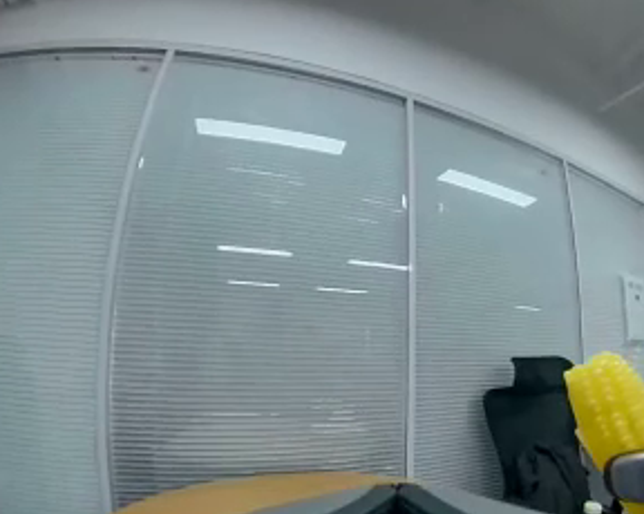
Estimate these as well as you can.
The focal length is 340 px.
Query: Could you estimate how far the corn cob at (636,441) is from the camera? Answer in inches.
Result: 4.2 in.
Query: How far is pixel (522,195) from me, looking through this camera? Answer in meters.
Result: 1.582 m.
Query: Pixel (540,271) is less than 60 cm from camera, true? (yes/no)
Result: No.
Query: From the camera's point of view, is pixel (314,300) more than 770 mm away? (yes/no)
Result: Yes.
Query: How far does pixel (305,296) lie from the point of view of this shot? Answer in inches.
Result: 47.5 in.
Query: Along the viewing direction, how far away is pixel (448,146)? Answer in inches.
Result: 61.0 in.
